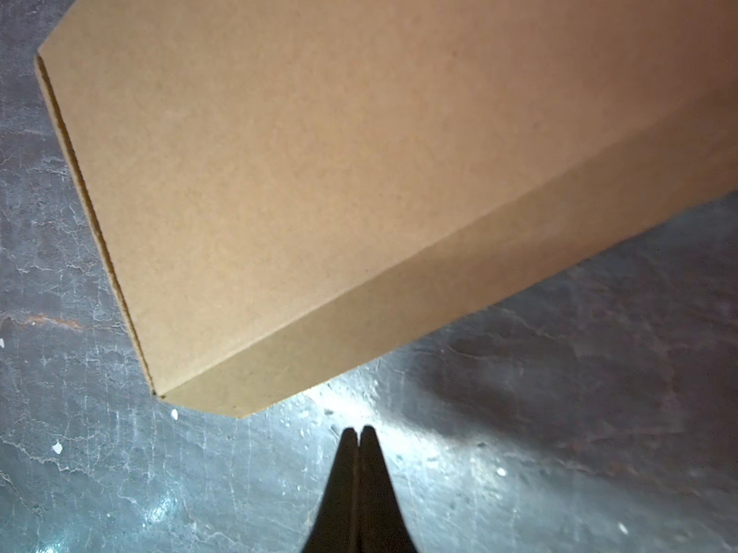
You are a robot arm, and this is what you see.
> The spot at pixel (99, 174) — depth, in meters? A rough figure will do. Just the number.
0.10
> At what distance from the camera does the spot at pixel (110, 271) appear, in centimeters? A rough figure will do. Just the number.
10
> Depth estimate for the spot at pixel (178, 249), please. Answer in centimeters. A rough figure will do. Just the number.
9
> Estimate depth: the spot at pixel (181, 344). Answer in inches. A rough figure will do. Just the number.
4
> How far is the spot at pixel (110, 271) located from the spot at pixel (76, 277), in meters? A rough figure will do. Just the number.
0.12
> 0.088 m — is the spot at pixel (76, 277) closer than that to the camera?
no
